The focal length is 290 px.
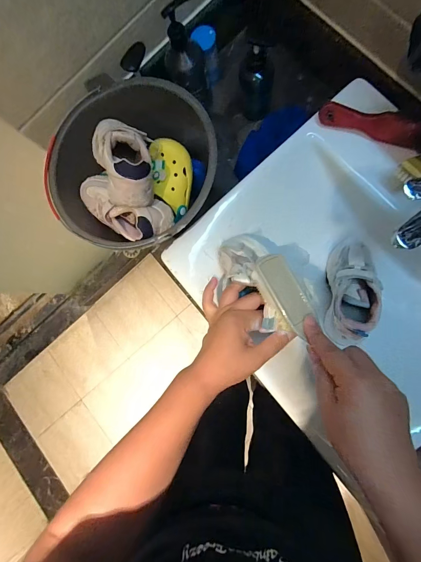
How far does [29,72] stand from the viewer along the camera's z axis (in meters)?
0.431

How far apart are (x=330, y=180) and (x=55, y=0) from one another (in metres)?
0.466

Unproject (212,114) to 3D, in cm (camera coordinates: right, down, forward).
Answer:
(0.5, -35.0, 60.7)

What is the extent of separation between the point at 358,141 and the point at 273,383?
392 millimetres

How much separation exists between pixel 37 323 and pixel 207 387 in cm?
124.4

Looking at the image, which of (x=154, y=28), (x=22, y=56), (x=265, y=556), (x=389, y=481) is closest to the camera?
(x=389, y=481)

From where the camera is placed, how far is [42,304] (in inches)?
51.02

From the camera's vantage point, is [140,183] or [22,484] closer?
[140,183]

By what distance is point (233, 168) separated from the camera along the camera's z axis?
598 millimetres

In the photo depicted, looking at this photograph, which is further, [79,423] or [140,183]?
[79,423]

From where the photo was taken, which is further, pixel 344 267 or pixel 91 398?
pixel 91 398

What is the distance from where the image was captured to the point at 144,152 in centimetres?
43.6

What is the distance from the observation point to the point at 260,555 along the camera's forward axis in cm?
27.5

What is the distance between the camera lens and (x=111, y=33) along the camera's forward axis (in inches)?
17.97

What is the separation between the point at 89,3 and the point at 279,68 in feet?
1.175

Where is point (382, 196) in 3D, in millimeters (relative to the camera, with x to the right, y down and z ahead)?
(273, -134, 459)

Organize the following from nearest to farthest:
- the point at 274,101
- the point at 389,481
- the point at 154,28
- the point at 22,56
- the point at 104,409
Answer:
the point at 389,481 → the point at 22,56 → the point at 154,28 → the point at 274,101 → the point at 104,409

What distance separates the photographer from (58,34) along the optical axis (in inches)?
16.41

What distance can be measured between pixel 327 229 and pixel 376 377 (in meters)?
0.304

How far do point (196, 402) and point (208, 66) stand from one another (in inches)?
24.50

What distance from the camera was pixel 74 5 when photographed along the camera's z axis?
1.319 ft

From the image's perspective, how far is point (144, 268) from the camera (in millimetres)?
1264

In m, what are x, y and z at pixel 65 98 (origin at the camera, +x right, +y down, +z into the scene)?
(-0.246, -0.310, 0.492)
